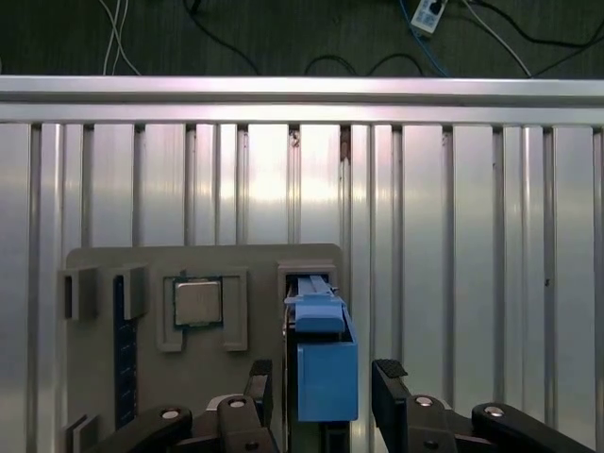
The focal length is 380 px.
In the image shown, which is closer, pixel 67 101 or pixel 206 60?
pixel 67 101

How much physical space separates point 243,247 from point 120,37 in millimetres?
1170

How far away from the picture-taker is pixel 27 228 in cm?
28.6

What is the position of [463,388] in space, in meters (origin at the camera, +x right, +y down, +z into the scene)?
(0.127, 0.122, 0.288)

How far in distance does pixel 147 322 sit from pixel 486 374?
262mm

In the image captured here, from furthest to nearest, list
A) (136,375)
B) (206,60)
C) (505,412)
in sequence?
(206,60), (136,375), (505,412)

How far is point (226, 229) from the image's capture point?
288 millimetres

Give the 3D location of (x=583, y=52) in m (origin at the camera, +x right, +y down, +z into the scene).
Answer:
(0.894, -0.561, 1.167)

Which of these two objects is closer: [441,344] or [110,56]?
[441,344]

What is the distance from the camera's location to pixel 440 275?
0.951ft

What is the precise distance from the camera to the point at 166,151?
0.950ft

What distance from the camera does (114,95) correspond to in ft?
0.952

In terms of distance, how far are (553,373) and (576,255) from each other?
0.094 metres

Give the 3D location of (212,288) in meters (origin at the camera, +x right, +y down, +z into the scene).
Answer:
(-0.062, 0.041, 0.269)

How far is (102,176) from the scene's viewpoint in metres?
0.289

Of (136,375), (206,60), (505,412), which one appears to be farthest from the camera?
(206,60)

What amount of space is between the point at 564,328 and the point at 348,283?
174 mm

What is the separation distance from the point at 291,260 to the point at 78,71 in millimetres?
1204

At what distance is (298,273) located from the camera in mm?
261

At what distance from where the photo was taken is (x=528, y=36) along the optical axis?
3.816 feet

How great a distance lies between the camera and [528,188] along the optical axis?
29.2 cm

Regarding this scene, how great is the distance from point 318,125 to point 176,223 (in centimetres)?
13.3
